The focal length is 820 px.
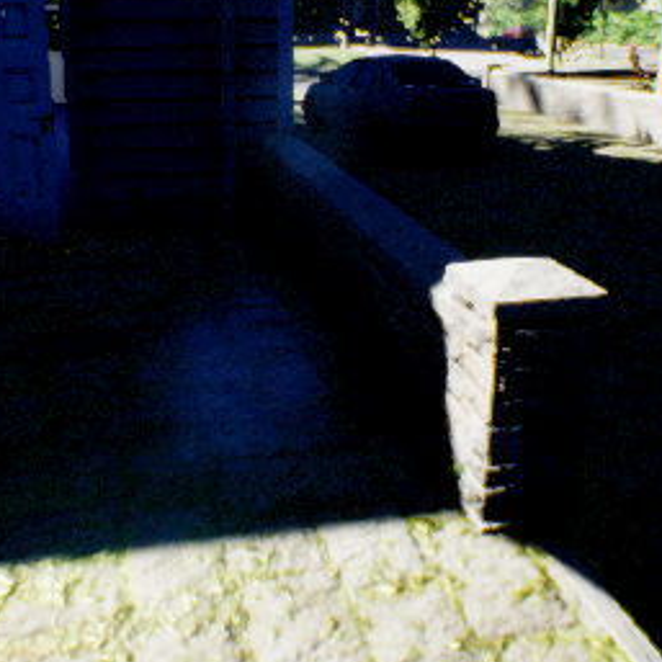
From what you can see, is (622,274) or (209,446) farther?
(622,274)

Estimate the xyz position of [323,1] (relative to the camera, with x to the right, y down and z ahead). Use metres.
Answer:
(-0.67, -25.28, 60.21)

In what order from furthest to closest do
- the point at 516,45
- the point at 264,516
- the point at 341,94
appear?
the point at 516,45, the point at 341,94, the point at 264,516

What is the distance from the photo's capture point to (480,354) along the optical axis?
318cm

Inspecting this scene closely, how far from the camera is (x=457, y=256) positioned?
3919 millimetres

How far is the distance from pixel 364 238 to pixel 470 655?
2.40 m

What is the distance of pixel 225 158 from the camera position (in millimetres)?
7504

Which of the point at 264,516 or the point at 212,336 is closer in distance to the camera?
the point at 264,516

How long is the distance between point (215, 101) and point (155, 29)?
837 mm

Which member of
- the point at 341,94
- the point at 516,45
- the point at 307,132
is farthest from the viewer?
the point at 516,45

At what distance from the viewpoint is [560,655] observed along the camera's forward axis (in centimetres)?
281

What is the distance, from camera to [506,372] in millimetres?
3115

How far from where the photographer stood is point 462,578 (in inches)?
123

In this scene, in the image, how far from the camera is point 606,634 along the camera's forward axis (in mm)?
2899

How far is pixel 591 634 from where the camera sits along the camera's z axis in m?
2.90

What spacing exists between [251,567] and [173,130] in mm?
5194

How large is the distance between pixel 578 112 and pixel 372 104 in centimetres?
620

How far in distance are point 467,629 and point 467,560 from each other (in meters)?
0.36

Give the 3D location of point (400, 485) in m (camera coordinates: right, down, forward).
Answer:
(0.28, 0.64, 3.67)

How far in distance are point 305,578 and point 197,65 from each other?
17.8ft

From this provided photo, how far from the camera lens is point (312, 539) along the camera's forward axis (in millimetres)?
3303

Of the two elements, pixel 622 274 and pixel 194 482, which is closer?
pixel 194 482

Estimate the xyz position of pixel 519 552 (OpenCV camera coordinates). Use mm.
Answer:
(690, 804, 3277)
